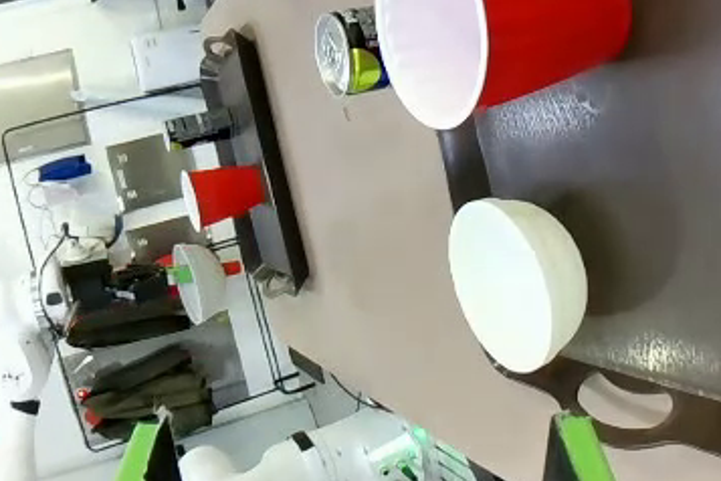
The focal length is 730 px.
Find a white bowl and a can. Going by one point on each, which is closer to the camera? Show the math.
White bowl: at (518, 273), depth ≈ 42.5 cm
Can: at (348, 55), depth ≈ 57.3 cm
Comparison: 42.5 < 57.3
Answer: white bowl
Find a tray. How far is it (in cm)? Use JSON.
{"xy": [645, 152], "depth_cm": 37.3}
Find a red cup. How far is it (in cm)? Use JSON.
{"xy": [487, 17], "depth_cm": 29.0}
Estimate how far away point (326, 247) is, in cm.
93.7
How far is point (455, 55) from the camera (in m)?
0.354
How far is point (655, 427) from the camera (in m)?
0.389
